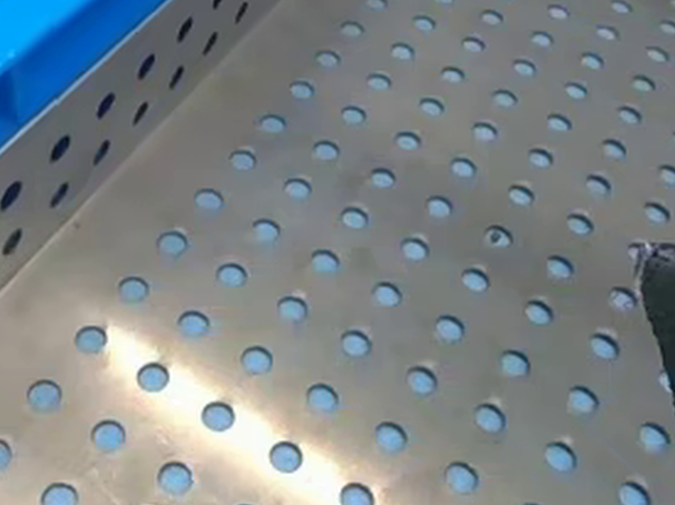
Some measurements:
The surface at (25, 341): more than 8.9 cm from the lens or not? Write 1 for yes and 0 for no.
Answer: 1
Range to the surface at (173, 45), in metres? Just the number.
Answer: 0.227
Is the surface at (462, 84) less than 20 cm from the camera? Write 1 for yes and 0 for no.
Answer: 0
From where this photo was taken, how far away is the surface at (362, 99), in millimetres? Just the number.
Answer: 270
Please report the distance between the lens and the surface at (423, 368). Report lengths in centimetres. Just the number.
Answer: 22.4
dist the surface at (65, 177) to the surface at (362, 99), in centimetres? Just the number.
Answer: 9.4
